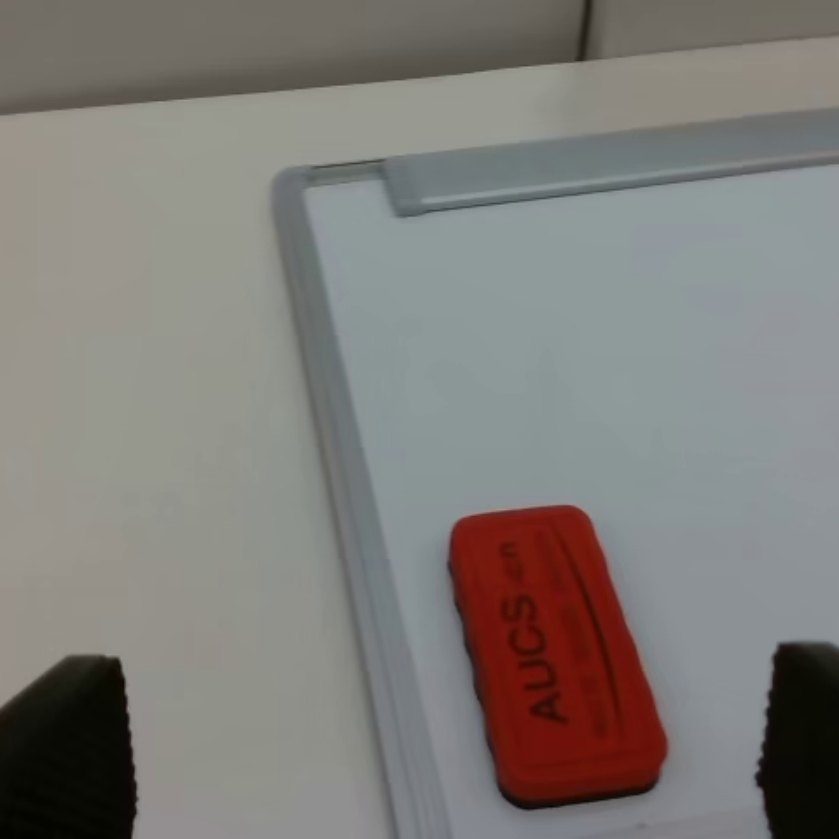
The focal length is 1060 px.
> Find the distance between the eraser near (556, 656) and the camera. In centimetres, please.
37.9 cm
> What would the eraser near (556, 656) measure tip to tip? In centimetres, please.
11.1 cm
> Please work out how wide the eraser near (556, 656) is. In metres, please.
0.058 m
